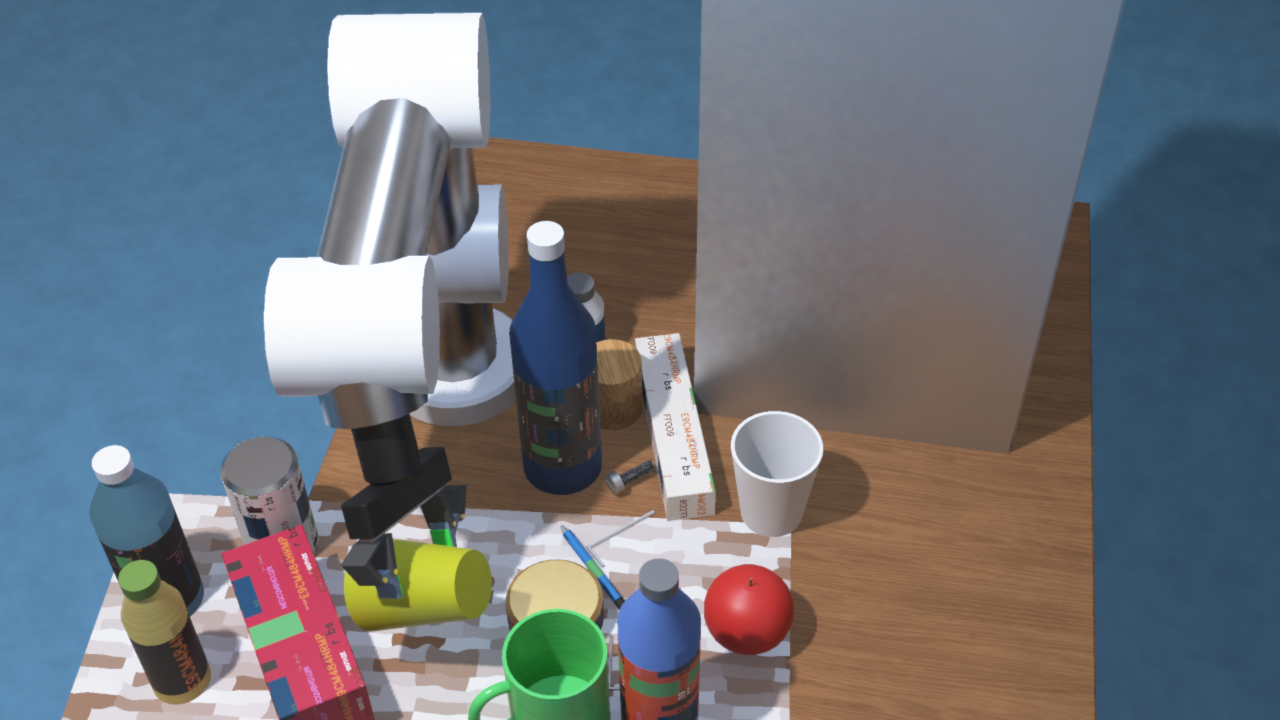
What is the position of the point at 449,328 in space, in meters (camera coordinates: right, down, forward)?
(-0.179, -0.030, 1.491)

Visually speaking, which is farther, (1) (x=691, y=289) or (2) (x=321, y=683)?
(1) (x=691, y=289)

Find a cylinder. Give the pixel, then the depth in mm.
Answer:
(619, 384), 1500 mm

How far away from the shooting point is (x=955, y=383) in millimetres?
1464

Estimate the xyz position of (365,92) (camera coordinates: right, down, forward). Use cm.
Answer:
(-21.8, -21.2, 125.5)

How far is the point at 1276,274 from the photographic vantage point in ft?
8.973

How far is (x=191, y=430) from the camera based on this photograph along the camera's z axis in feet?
8.286

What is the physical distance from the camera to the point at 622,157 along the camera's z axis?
5.986ft

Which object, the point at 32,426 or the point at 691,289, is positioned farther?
the point at 32,426

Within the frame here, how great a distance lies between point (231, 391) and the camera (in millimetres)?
2581

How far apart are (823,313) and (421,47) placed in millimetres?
432

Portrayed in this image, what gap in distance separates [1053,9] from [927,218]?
226mm

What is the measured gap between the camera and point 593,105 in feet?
10.074

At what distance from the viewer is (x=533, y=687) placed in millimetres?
1350

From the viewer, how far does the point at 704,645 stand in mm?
1381

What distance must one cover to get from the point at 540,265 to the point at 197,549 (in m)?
0.438

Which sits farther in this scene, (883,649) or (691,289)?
(691,289)

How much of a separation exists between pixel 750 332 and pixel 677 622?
1.159 feet
